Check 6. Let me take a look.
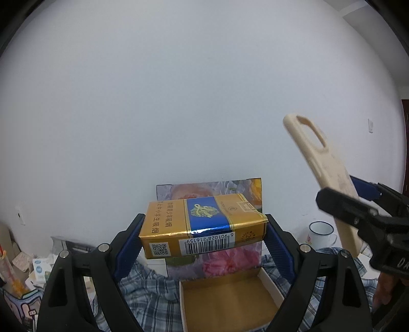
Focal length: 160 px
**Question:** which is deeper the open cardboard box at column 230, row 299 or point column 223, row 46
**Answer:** point column 223, row 46

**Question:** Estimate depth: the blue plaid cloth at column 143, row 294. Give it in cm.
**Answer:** 31.0

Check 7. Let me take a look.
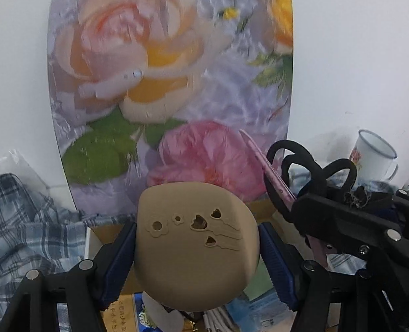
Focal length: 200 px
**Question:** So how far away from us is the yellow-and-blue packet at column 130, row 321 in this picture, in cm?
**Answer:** 12.9

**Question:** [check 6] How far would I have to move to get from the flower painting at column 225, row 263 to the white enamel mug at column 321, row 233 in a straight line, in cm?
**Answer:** 34.9

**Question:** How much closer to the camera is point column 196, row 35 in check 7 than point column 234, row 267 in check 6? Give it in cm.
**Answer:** 23.0

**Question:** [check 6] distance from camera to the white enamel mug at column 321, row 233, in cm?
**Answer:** 40.4

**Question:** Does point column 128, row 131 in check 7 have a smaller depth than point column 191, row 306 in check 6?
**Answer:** Yes.

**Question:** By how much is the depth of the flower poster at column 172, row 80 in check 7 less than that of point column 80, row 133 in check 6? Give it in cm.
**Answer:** 16.4

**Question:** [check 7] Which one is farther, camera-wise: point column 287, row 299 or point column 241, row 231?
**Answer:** point column 241, row 231

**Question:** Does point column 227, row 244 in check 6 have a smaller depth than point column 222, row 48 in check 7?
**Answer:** Yes.

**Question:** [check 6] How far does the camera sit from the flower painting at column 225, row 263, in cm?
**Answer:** 41.3

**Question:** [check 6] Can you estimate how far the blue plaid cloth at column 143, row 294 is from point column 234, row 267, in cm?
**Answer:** 28.1

